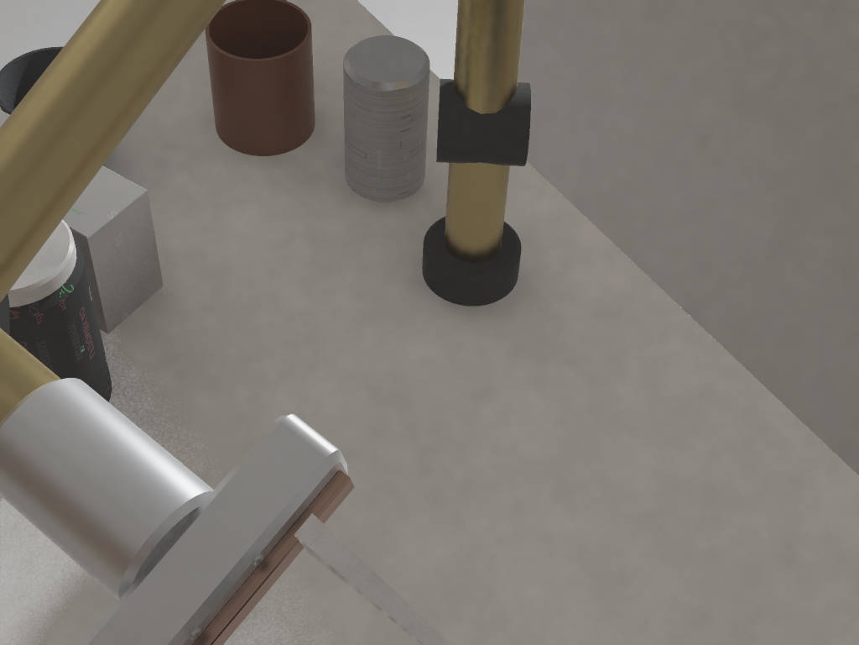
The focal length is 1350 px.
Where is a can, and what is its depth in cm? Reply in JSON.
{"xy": [385, 117], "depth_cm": 102.3}
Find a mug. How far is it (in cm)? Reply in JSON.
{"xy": [266, 87], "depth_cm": 107.3}
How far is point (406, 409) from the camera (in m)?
0.956
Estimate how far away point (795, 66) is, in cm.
120.7
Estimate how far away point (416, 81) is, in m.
1.010
